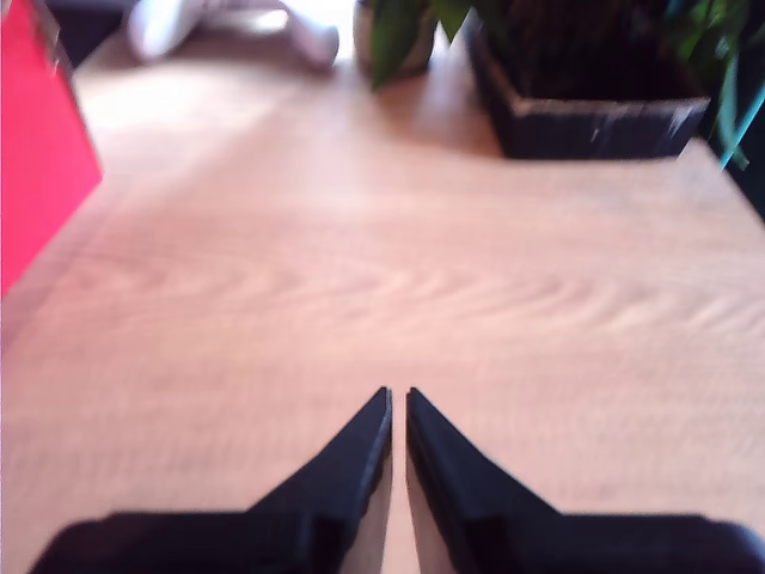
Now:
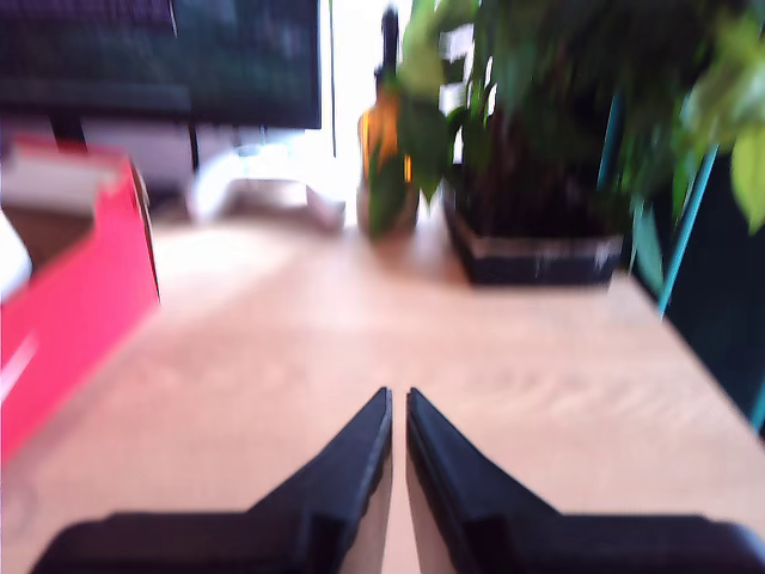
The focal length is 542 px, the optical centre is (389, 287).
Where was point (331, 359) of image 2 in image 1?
[330, 255]
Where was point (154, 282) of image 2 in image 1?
[89, 152]
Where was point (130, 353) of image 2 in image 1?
[68, 246]
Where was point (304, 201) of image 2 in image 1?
[283, 25]
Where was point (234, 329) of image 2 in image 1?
[202, 212]
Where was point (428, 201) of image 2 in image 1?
[450, 35]
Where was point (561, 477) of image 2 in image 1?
[627, 420]
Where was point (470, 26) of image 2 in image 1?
out of view
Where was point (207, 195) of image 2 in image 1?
[154, 20]
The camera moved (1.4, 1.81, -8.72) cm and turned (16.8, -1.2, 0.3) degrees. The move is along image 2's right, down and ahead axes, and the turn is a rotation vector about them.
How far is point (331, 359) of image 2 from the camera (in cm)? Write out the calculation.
Same point in image 1: (330, 255)
Lens distortion: small
With the camera's turn undone = (330, 255) rotated by (-16.8, 1.2, -0.3) degrees = (340, 417)
Disparity in y = 417 − 359 = 58 px
Pixels from centre = 417 − 287 = 130 px
Depth = (focal length × move down − pixels from centre × move ahead) ÷ disparity = (542 × 1.81 − 130 × (-8.72)) ÷ 58 = (981.02 − (-1133.6)) ÷ 58 = 2114.62 ÷ 58 = 36.5 cm
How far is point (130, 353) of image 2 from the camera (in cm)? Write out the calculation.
Same point in image 1: (68, 246)
Lens distortion: small
With the camera's turn undone = (68, 246) rotated by (-16.8, 1.2, -0.3) degrees = (77, 408)
Disparity in y = 408 − 353 = 55 px
Pixels from centre = 408 − 287 = 121 px
Depth = (focal length × move down − pixels from centre × move ahead) ÷ disparity = (542 × 1.81 − 121 × (-8.72)) ÷ 55 = (981.02 − (-1055.12)) ÷ 55 = 2036.14 ÷ 55 = 37.0 cm
